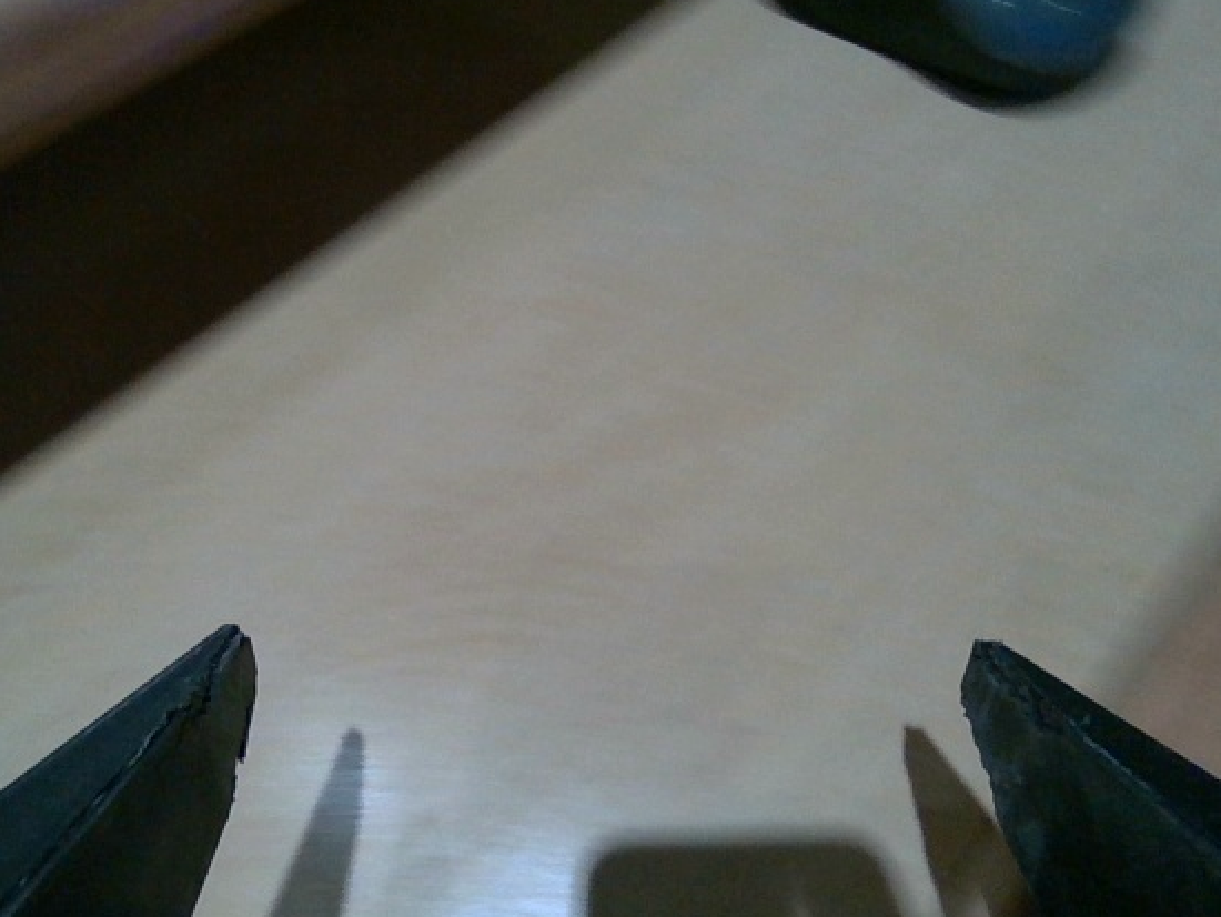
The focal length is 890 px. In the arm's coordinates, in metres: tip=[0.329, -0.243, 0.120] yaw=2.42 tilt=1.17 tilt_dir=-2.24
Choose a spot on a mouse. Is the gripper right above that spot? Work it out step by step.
Mouse: pixel (991, 12)
Going straight down, the gripper lands at: (613, 796)
Error right in the picture ~ 0.096 m
Error up in the picture ~ 0.167 m
Picture right, in the arm's axes = (cos(yaw), sin(yaw)) = (cos(2.42), sin(2.42)) = (-0.751, 0.661)
Picture up, in the arm's axes = (-sin(yaw), cos(yaw)) = (-0.661, -0.751)
Move = error right * picture right + error up * picture up = 0.096 * (-0.751, 0.661) + 0.167 * (-0.661, -0.751) = (-0.182, -0.062) m
New position = tip + move = (0.329, -0.243) + (-0.182, -0.062) = (0.147, -0.305) m
Length of the move = sqrt((-0.182)**2 + (-0.062)**2) = 0.192 m
Lined up (within 0.02 m)? 0.192 >= 0.02, so no
